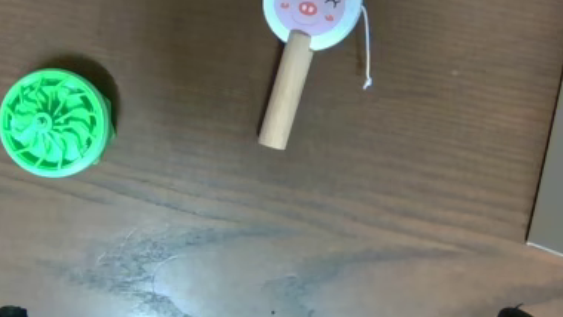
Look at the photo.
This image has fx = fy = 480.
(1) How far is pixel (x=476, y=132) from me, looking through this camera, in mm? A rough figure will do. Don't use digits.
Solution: two hundred seventy-four millimetres
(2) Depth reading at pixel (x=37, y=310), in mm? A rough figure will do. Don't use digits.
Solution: two hundred forty-nine millimetres
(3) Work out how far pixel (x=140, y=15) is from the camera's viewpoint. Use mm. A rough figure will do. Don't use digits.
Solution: two hundred forty-eight millimetres
